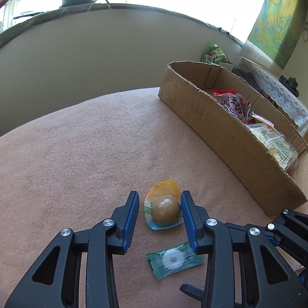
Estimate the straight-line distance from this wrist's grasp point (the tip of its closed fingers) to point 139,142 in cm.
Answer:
6.8

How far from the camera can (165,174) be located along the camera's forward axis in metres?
0.150

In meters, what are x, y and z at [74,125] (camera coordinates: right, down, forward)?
(-0.104, -0.037, 0.167)

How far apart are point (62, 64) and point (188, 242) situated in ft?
1.998

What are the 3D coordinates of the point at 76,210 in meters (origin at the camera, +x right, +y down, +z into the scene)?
(-0.071, 0.051, 0.112)

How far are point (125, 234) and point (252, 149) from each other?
0.136 meters

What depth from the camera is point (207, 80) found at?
26.7 centimetres

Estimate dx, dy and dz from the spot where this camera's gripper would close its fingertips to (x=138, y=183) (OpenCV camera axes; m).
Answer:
(-0.020, -0.009, 0.009)

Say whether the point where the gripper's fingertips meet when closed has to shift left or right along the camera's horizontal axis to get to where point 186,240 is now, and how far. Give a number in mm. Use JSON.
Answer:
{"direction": "right", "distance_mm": 23}

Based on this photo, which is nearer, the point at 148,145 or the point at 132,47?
the point at 148,145

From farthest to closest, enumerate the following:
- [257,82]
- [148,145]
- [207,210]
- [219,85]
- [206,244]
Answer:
1. [257,82]
2. [219,85]
3. [148,145]
4. [207,210]
5. [206,244]

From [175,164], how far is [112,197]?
7.6 centimetres

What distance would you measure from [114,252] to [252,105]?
0.320 metres

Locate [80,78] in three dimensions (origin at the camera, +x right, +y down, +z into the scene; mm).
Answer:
(-297, -302, 470)

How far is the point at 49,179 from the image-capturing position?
121 mm

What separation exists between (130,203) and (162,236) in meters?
0.045

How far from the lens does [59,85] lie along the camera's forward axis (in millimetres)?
435

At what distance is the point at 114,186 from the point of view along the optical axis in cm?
13.3

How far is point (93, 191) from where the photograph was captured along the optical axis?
0.126m

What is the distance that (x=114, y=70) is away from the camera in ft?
1.741

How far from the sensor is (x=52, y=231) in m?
0.094

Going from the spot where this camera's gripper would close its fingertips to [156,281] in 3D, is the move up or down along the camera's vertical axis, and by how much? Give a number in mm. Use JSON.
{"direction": "down", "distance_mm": 68}

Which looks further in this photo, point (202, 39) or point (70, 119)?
point (202, 39)

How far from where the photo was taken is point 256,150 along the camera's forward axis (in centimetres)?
11.9

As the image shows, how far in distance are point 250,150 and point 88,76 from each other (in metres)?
0.599

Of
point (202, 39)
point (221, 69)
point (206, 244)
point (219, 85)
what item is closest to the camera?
point (206, 244)

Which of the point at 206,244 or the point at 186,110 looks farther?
the point at 186,110
